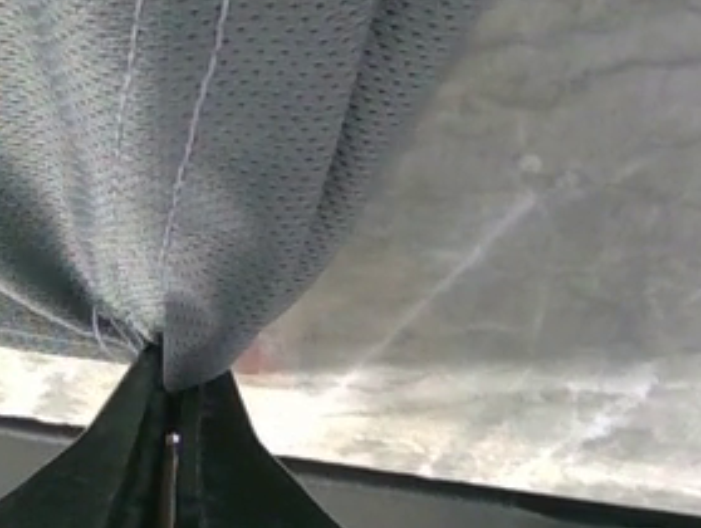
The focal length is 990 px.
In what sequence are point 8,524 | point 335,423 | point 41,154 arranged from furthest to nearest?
point 335,423 → point 41,154 → point 8,524

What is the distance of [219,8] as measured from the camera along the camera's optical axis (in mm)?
83

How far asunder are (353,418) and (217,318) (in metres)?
0.046

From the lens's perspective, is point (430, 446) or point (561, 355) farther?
point (430, 446)

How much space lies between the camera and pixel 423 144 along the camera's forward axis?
0.100 meters

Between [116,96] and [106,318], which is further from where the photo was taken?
[106,318]

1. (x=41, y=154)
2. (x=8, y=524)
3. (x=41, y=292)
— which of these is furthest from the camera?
(x=41, y=292)

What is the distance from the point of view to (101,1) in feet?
0.273

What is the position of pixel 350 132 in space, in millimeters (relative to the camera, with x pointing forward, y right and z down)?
(96, 0, -13)

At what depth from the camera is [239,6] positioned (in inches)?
3.25

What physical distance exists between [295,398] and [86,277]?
4.6 cm

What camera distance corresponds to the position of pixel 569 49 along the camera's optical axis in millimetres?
87

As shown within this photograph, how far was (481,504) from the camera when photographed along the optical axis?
0.186 meters

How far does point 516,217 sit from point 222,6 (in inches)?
1.65

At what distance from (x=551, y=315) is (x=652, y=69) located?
4.4cm

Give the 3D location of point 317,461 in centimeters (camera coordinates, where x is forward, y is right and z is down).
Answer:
(18.2, -0.6, 3.6)

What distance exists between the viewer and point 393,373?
145 mm

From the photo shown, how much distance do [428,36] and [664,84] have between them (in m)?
0.021

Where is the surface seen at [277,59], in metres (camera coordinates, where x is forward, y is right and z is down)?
(0.087, -0.007, -0.018)

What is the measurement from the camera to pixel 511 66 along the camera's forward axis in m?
0.089

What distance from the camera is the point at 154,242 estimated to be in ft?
0.363

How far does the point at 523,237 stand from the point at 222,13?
4.5cm

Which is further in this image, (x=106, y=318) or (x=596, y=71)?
(x=106, y=318)
